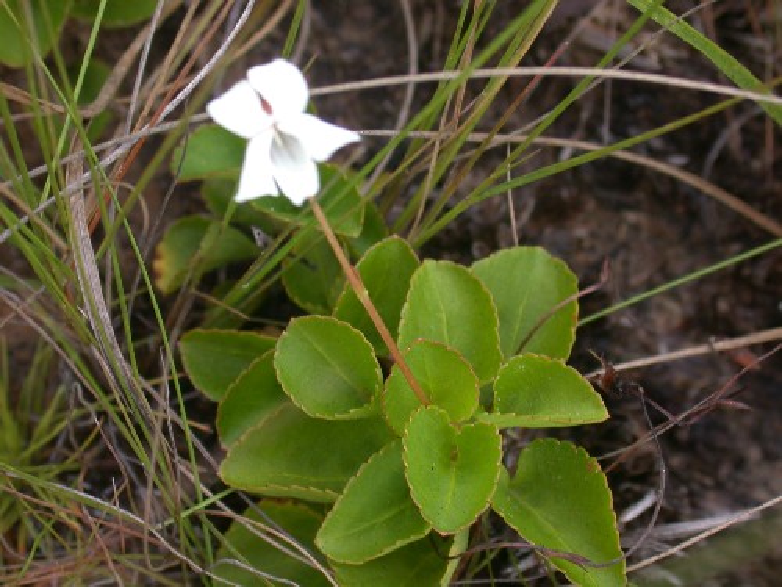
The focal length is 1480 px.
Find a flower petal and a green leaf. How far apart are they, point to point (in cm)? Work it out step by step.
Flower petal: at (318, 135), depth ≈ 20.5 cm
Green leaf: at (302, 454), depth ≈ 24.9 cm
Difference across the image ≈ 4.9 cm
Depth difference = 24.9 - 20.5 = 4.4 cm
Straight-line distance = sqrt(difference across the image^2 + depth difference^2) = sqrt(4.9^2 + 4.4^2) = 6.6 cm
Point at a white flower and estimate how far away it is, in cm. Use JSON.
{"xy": [277, 132], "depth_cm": 20.7}
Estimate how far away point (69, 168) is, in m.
0.246
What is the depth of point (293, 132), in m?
0.206
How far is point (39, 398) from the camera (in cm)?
28.2
